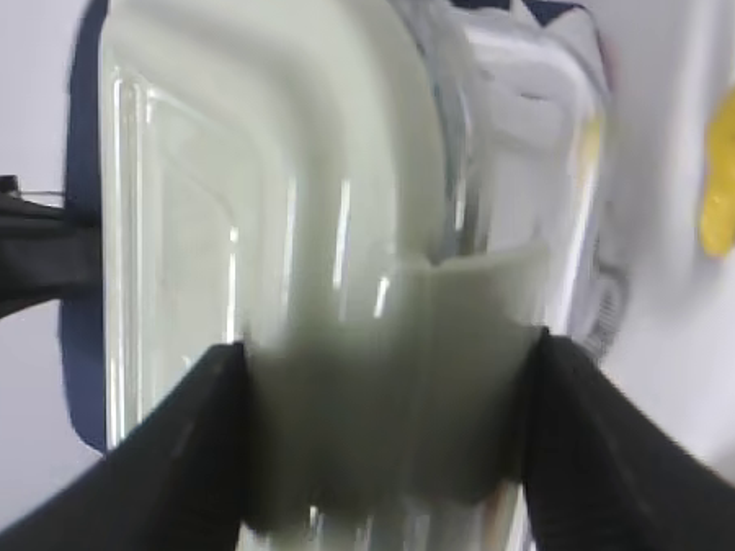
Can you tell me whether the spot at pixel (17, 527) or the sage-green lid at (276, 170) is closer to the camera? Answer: That's the spot at pixel (17, 527).
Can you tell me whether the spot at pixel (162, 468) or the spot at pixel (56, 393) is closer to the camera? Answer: That's the spot at pixel (162, 468).
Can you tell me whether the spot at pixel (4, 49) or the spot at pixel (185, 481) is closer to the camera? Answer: That's the spot at pixel (185, 481).
